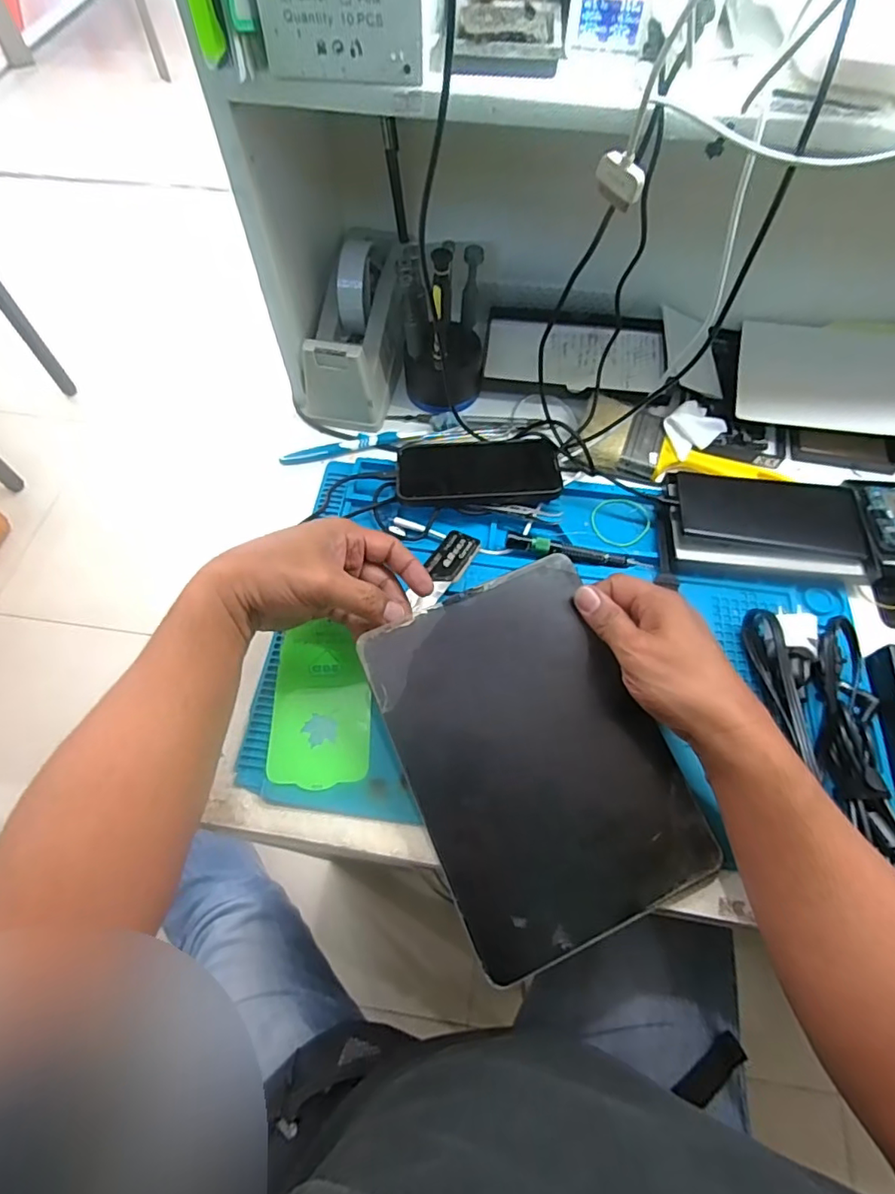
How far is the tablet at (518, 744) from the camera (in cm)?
38.8
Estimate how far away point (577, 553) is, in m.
0.48
